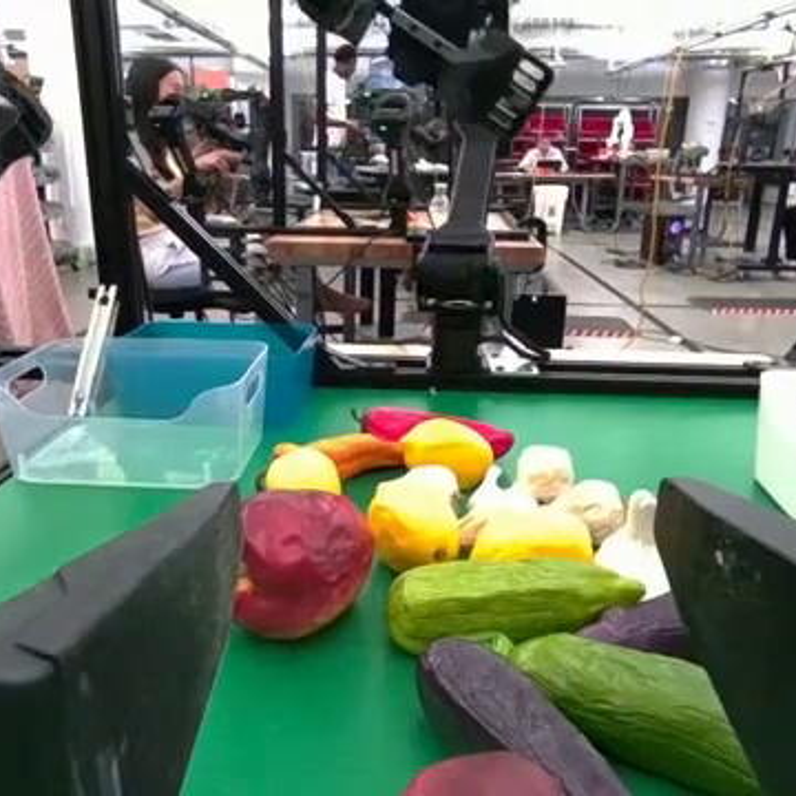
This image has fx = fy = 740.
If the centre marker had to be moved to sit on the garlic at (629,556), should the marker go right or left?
right
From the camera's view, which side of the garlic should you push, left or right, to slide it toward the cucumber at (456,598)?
right
